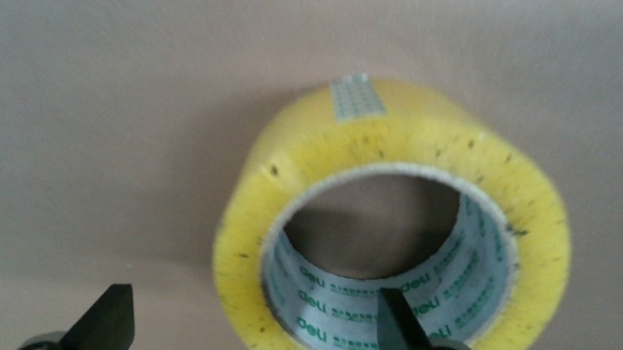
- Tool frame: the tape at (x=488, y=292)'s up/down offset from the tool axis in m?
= 0.02 up
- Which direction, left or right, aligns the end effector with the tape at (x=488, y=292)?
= right
